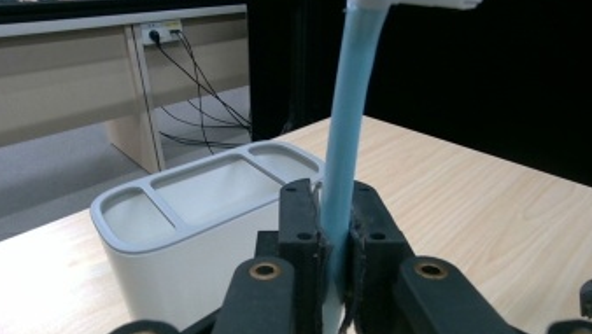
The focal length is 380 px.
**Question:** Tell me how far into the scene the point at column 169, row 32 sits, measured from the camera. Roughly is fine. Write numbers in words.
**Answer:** one hundred sixty centimetres

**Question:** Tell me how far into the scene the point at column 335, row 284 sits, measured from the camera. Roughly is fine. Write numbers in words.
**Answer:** nine centimetres

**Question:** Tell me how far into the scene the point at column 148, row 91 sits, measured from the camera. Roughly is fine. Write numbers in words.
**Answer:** one hundred sixty-five centimetres

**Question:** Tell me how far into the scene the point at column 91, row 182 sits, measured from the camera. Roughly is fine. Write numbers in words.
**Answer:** one hundred eighty-one centimetres

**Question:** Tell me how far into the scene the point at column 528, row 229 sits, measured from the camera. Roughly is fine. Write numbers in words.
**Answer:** thirty-nine centimetres

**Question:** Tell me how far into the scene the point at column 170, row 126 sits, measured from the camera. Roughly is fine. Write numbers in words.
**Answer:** two hundred twenty-five centimetres

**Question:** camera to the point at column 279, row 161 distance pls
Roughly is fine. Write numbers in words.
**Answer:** thirty-one centimetres

